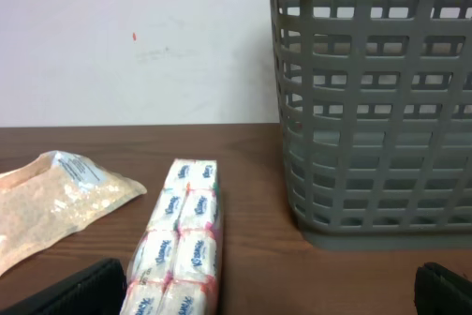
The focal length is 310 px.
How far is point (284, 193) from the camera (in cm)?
41.7
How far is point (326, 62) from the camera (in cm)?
19.9
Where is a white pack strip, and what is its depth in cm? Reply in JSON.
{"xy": [184, 307], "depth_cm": 19.7}
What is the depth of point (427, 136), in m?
0.234
